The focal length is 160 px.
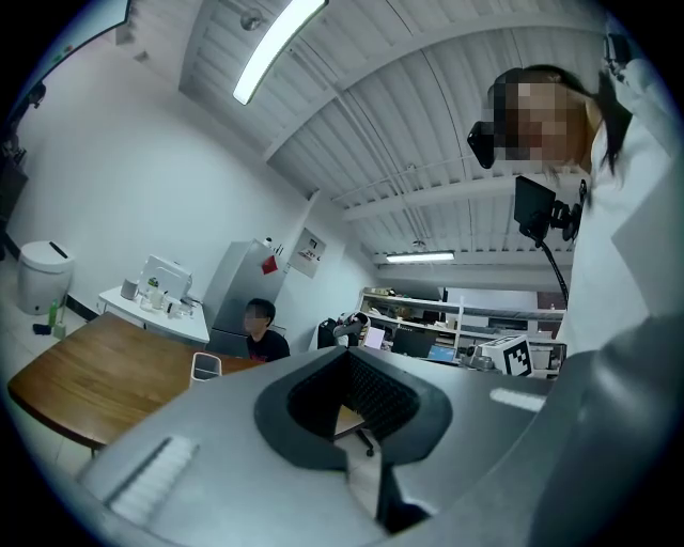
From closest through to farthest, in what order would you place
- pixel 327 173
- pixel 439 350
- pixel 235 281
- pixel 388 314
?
pixel 235 281
pixel 439 350
pixel 327 173
pixel 388 314

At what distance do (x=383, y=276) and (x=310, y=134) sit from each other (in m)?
3.471

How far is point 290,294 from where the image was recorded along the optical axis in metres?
2.081

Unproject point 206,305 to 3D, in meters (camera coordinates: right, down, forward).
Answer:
(-1.337, 0.328, 1.280)

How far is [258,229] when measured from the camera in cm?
191.6

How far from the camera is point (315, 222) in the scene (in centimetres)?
240.4

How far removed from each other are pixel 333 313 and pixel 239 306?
1.863 m

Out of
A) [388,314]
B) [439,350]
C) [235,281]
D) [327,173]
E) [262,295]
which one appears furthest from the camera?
[388,314]

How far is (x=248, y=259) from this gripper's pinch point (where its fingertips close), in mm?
1472

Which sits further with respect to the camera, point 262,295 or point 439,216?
point 439,216

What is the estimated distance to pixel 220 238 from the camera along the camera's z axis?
1571 millimetres

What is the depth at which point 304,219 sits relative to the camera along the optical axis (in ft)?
7.455

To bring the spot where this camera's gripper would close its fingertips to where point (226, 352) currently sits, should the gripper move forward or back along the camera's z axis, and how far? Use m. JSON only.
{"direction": "forward", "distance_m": 1.048}

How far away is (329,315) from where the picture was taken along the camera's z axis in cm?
274.2

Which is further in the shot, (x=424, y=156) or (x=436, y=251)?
(x=436, y=251)

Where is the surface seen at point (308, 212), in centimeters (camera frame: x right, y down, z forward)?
(-53.2, -89.1, 230.2)

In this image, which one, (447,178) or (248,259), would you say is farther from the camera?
(447,178)

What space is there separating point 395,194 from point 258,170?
6.514 feet

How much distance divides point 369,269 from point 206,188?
349.0 cm

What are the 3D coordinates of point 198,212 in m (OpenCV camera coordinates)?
(-1.608, -0.658, 1.363)

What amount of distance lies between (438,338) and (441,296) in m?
2.264

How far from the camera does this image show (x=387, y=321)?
311.0cm

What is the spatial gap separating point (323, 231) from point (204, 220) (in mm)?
1645

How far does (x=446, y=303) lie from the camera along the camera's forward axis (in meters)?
2.516

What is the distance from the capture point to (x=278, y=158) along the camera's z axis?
2039mm

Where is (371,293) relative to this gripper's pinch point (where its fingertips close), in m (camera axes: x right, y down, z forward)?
(0.595, 0.427, 3.378)

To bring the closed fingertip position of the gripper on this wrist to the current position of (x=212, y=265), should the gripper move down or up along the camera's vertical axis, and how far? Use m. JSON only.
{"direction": "up", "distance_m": 0.120}
